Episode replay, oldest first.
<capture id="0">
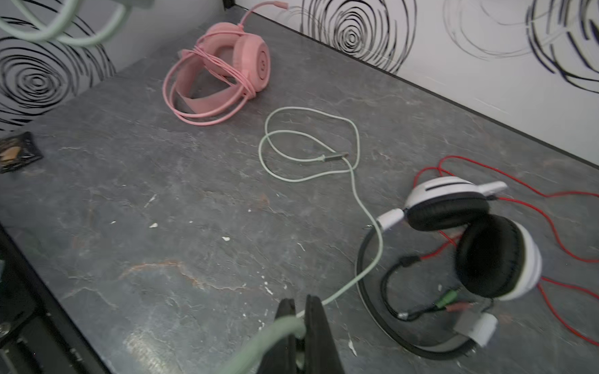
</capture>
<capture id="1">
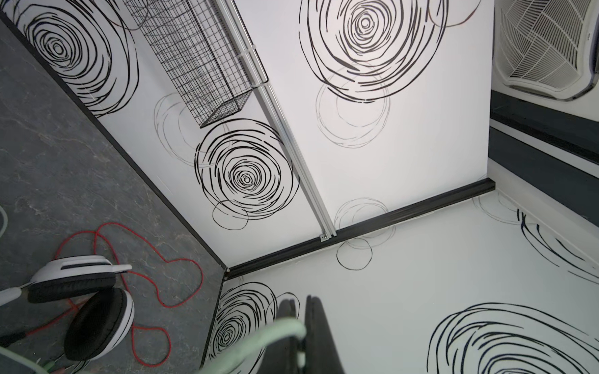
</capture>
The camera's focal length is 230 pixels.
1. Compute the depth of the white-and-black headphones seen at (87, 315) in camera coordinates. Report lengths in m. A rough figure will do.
0.39 metres
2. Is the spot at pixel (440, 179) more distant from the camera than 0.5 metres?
Yes
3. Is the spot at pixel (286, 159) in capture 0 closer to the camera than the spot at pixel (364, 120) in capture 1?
Yes
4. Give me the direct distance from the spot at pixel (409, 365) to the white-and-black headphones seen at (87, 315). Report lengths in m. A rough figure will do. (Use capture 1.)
0.62 metres
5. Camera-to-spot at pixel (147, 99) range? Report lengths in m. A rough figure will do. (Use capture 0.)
0.48 metres
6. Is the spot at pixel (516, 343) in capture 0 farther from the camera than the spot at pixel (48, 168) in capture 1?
No
